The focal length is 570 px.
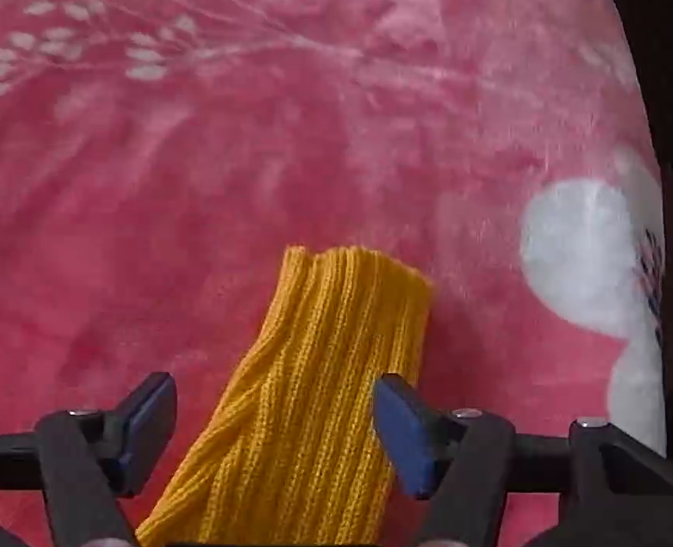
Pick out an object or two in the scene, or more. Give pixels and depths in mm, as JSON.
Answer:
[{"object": "blanket", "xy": [157, 142], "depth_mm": 241}]

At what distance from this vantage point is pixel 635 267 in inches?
9.43

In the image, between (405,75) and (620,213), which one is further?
(405,75)

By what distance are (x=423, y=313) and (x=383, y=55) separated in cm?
16.4

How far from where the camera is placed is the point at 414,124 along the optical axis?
0.275 metres

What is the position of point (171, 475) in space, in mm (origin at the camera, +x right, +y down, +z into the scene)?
(-51, 65, 169)

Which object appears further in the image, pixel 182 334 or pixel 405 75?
pixel 405 75

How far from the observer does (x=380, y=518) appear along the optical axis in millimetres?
167

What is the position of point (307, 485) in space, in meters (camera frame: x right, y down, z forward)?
(-0.008, 0.065, 0.168)

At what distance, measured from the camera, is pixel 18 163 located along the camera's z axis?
0.717ft

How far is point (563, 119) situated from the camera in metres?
0.300

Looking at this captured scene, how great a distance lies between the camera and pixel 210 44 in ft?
0.936

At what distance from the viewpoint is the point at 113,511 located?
2.67 inches

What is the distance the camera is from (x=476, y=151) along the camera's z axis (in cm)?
27.2

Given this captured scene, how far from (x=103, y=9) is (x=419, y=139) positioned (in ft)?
0.641

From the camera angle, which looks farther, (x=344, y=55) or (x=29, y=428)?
(x=344, y=55)

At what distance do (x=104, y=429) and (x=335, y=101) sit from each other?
21.6 centimetres

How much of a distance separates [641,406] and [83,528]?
0.210 metres
